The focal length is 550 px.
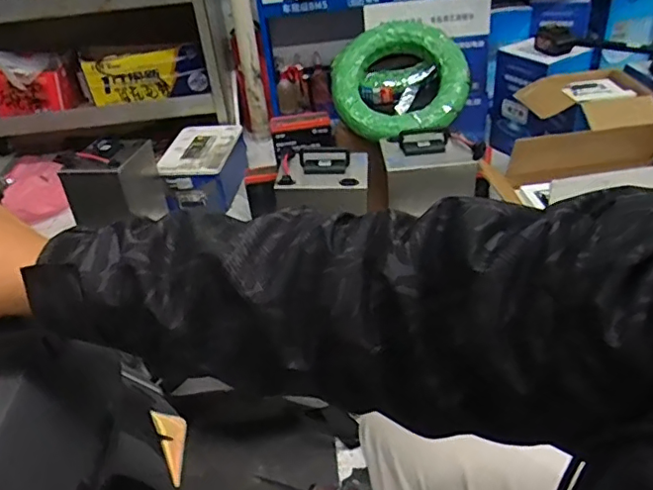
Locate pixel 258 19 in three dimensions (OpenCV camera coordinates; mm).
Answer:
(-233, -774, 1885)

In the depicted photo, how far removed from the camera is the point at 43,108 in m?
1.868

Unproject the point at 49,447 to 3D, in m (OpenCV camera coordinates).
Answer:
(-0.181, 0.132, 0.357)

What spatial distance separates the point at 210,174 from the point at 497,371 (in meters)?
1.510

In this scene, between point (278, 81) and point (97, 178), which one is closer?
point (97, 178)

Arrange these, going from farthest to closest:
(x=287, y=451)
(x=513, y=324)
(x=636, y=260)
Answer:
(x=287, y=451) → (x=513, y=324) → (x=636, y=260)

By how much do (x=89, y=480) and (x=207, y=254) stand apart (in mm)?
178

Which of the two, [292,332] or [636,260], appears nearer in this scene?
[636,260]

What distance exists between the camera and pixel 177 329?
1.095 feet

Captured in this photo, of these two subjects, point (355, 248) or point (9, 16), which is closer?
point (355, 248)

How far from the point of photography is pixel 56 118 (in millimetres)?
1923

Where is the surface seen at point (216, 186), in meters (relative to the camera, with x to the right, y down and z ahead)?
(-0.345, -0.183, 1.717)

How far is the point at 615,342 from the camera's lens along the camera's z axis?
0.812ft

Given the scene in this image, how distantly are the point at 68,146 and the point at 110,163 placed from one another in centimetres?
114.2

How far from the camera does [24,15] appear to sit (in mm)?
1706

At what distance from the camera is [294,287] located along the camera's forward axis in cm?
33.8

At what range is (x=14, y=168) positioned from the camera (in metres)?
2.109

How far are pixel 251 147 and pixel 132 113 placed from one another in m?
0.445

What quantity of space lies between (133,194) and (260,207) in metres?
0.377

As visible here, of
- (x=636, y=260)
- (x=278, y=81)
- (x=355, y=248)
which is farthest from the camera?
(x=278, y=81)

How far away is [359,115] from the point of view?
4.778 ft

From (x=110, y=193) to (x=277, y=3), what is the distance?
88.2cm

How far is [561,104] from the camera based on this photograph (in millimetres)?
1533
